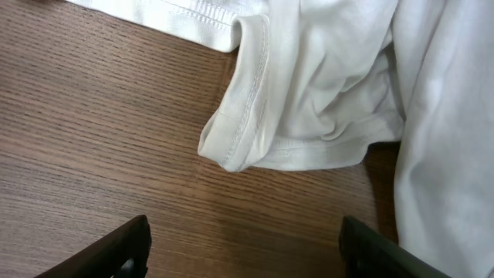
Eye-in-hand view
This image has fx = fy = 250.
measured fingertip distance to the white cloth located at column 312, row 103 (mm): 82
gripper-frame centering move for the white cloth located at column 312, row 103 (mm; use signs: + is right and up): (38, 27)
